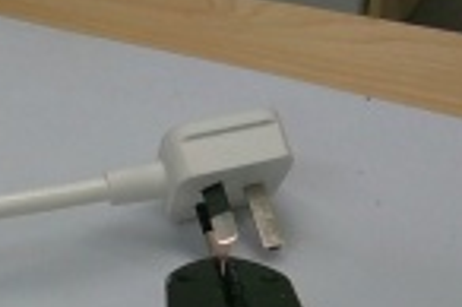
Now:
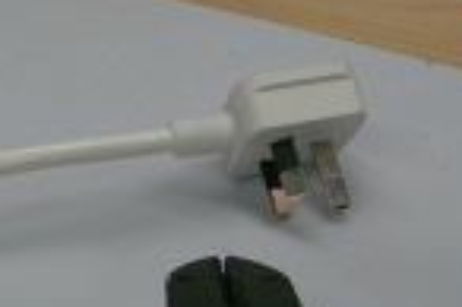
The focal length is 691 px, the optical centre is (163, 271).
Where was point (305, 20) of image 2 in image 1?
[256, 57]
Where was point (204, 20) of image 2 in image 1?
[153, 63]
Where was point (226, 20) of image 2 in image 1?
[174, 62]
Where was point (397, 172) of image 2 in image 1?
[331, 209]
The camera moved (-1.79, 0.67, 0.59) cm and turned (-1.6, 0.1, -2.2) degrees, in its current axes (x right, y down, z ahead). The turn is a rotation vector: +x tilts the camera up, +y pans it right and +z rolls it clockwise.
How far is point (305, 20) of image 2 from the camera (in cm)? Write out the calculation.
Same point in image 1: (256, 57)
Lens distortion: small
Without the rotation = (256, 57) rotated by (1.6, -0.1, 2.2) degrees = (264, 39)
Shift in x = 264 - 305 = -41 px
Pixels from centre = 264 - 163 = 101 px
Depth = (focal length × move right - pixels from centre × move ahead) / shift = (691 × (-1.79) - 101 × 0.59) / (-41) = (-1236.89 - 59.59) / (-41) = -1296.48 / (-41) = 31.6 cm
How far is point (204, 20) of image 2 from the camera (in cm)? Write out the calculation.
Same point in image 1: (153, 63)
Lens distortion: small
Without the rotation = (153, 63) rotated by (1.6, -0.1, 2.2) degrees = (160, 42)
Shift in x = 160 - 204 = -44 px
Pixels from centre = 160 - 163 = -3 px
Depth = (focal length × move right - pixels from centre × move ahead) / shift = (691 × (-1.79) - (-3) × 0.59) / (-44) = (-1236.89 - (-1.77)) / (-44) = -1235.12 / (-44) = 28.1 cm
